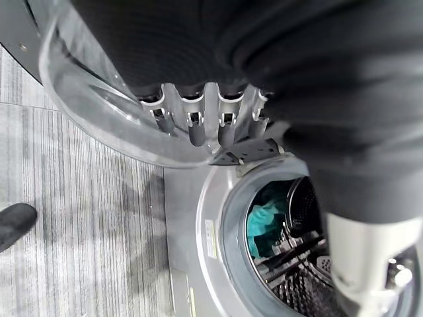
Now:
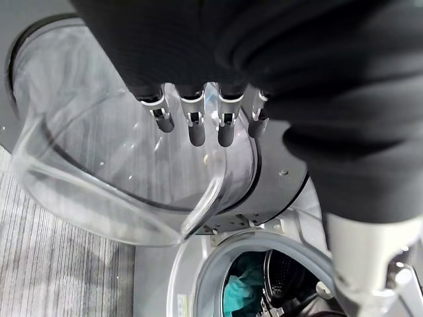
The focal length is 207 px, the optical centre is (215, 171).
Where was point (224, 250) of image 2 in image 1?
[250, 179]
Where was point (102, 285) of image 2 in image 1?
[139, 212]
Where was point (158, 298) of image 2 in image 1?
[188, 223]
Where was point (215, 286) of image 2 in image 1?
[240, 213]
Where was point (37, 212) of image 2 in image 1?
[72, 147]
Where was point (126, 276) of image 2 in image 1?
[158, 206]
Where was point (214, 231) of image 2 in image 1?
[240, 161]
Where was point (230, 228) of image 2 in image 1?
[257, 156]
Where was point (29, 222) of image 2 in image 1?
[66, 156]
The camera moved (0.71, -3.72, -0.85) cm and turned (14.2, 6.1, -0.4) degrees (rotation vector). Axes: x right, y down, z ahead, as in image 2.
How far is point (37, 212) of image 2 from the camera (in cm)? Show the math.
Same point in image 1: (72, 147)
Lens distortion: small
Corrected for the turn = (72, 147) rotated by (-14.2, -6.1, 0.4) degrees = (36, 198)
Shift in y = 198 − 212 = -14 px
Pixels from centre = 198 − 171 = 27 px
Depth = (focal length × move down − pixels from centre × move ahead) ÷ shift = (207 × (-3.72) − 27 × (-0.85)) ÷ (-14) = (-770.04 − (-22.95)) ÷ (-14) = -747.09 ÷ (-14) = 53.4 cm
